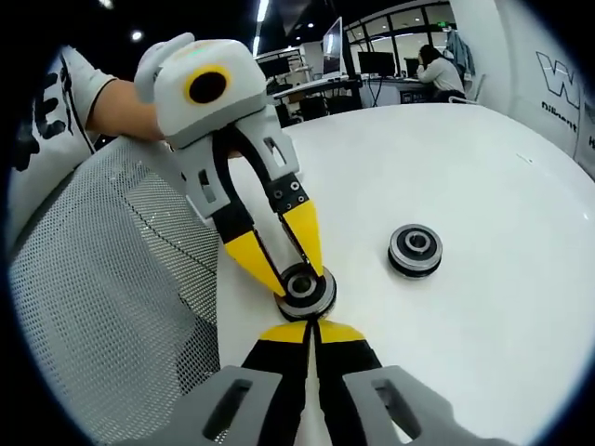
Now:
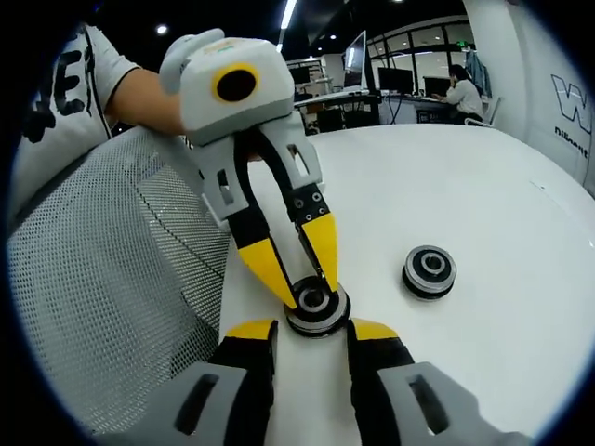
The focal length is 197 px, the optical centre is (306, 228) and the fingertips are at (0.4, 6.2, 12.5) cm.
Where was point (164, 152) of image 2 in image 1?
[147, 160]
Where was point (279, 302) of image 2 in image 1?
[269, 291]
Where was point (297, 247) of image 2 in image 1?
[283, 236]
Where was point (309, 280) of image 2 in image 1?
[296, 267]
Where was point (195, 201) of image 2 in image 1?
[183, 203]
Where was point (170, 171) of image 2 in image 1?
[155, 177]
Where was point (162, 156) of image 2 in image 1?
[146, 163]
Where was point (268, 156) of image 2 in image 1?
[246, 152]
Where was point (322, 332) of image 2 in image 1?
[312, 316]
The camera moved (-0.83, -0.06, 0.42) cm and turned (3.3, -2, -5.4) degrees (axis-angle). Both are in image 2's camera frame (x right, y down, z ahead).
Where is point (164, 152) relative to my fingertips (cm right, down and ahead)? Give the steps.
In image 1: (147, 160)
Lens distortion: too large to triangulate
Estimated depth ≈ 20.1 cm
Right of the camera ≈ -19.3 cm
Down from the camera ≈ -10.3 cm
From the fingertips = (right, down, depth) − fingertips = (-19.3, -10.3, 20.1) − (0.4, 6.2, 12.5) = (-19.7, -16.5, 7.6) cm
Would the fingertips close on that exact spot? no
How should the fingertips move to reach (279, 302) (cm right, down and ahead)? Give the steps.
In image 1: (269, 291)
Lens distortion: small
With the camera's turn undone = (269, 291) rotated by (-3.3, 2, 5.4) degrees = (269, 300)
Disparity in x = 269 − 279 = -10 px
Pixels from centre = 269 − 306 = -37 px
Depth = (focal length × move right − pixels from centre × move ahead) ÷ disparity = (197 × (-0.83) − (-37) × 0.42) ÷ (-10) = (-163.51 − (-15.54)) ÷ (-10) = -147.97 ÷ (-10) = 14.8 cm
Right of the camera ≈ -2.1 cm
Down from the camera ≈ 5.9 cm
From the fingertips = (right, down, depth) − fingertips = (-2.1, 5.9, 14.8) − (0.4, 6.2, 12.5) = (-2.5, -0.3, 2.3) cm
Would the fingertips close on that exact spot? no
